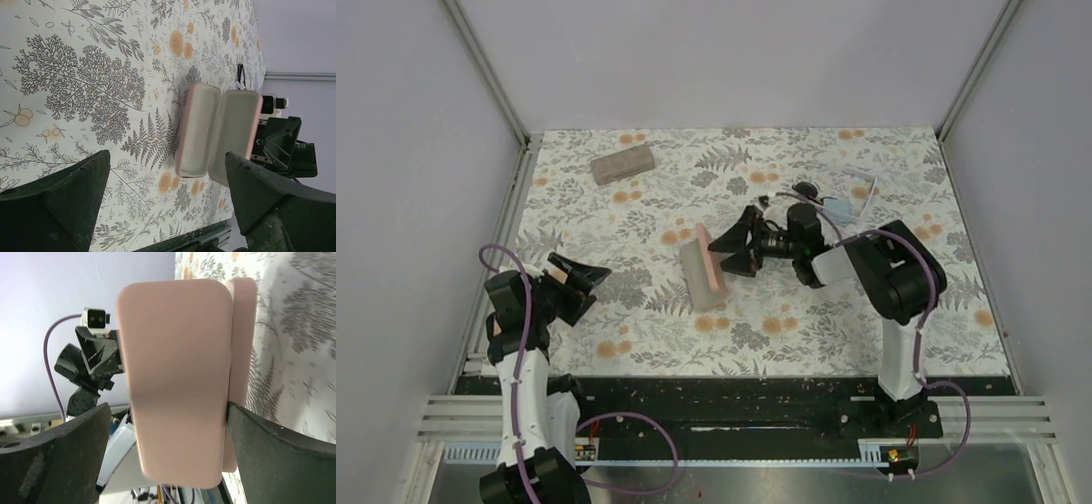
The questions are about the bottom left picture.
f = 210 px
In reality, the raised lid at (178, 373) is 64 mm wide.
